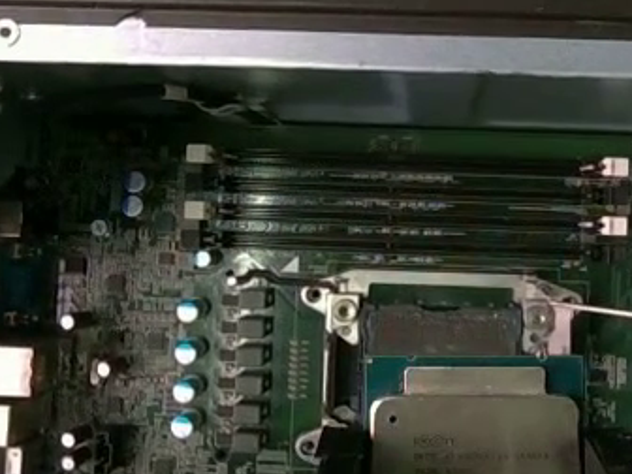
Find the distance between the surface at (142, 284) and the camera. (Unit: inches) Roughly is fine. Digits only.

12

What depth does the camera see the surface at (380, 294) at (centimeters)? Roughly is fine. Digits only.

28

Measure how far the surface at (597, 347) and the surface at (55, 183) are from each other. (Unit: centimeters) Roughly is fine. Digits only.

21

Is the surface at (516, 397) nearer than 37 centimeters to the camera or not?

Yes

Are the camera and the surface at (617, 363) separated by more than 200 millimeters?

Yes

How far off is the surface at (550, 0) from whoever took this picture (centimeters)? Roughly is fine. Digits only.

12

